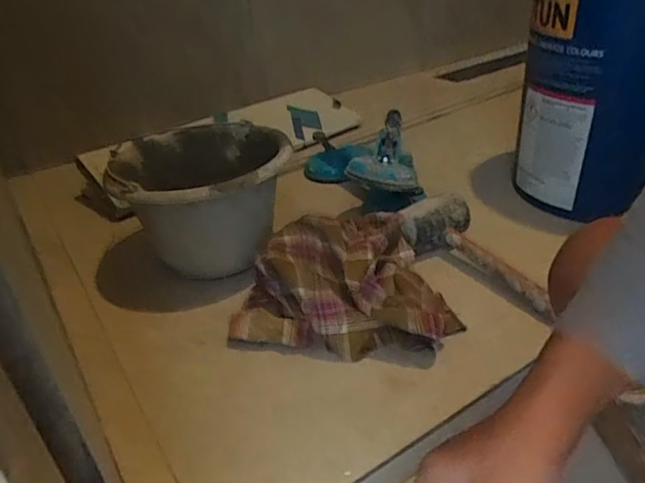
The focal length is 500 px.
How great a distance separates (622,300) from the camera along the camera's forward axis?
1.078ft

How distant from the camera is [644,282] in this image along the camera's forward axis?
327mm

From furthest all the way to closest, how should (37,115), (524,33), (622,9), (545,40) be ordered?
(524,33)
(37,115)
(545,40)
(622,9)

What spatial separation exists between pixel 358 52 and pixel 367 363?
1.002m

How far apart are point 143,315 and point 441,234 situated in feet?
1.378

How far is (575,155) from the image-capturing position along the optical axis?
738 mm

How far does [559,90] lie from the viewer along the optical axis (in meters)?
0.705

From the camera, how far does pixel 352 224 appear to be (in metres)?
0.704

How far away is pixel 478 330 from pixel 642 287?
281mm

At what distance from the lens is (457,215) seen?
715 mm

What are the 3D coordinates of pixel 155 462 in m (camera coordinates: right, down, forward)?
(-0.158, 0.210, 0.467)

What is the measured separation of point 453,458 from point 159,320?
42.9 cm

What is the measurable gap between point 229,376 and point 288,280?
12.6cm

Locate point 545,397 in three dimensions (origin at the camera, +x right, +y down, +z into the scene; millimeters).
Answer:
(136, 96, 316)

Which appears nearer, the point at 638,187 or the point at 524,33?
the point at 638,187

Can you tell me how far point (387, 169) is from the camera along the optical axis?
0.741m

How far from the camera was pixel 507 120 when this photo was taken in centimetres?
121.4

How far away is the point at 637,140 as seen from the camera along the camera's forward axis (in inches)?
27.37

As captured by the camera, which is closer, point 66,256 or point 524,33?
point 66,256

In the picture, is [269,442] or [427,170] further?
[427,170]

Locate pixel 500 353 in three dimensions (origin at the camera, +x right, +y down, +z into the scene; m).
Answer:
(0.193, 0.123, 0.562)

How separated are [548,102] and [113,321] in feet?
2.206

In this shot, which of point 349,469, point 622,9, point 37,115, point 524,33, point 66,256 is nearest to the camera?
point 349,469
